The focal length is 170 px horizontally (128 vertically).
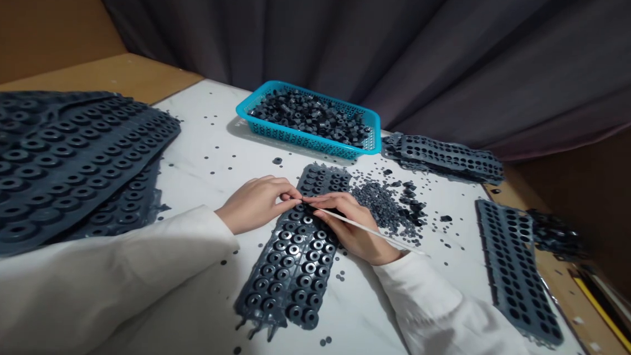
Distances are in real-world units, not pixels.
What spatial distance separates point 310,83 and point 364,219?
0.416 m

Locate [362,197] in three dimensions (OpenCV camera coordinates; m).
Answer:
(0.084, 0.049, 0.320)

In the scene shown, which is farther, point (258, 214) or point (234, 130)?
point (234, 130)

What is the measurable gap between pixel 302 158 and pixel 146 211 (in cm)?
24.8

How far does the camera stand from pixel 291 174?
0.310m

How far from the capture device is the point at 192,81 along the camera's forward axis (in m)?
0.370

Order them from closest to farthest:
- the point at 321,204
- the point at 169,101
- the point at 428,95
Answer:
the point at 321,204 → the point at 169,101 → the point at 428,95

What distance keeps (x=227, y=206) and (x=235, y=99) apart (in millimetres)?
356

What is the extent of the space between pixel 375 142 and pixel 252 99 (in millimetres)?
266

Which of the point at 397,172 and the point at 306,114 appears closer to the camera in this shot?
the point at 306,114

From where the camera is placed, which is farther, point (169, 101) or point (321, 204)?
point (169, 101)

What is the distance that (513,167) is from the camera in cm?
56.5

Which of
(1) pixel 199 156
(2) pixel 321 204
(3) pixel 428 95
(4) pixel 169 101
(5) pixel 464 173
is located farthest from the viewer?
(5) pixel 464 173

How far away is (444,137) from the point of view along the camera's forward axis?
1.612 ft

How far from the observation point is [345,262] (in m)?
0.248

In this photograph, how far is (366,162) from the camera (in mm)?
391

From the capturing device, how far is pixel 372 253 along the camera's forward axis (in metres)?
0.223

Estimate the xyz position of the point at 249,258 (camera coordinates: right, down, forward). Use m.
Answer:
(-0.081, 0.131, 0.215)

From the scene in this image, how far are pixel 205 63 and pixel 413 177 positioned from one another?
600 millimetres

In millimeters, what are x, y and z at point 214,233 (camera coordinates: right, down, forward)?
(-97, 71, 166)

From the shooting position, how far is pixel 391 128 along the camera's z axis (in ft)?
1.607

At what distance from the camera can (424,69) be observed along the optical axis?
0.327 meters

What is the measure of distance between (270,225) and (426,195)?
13.04 inches
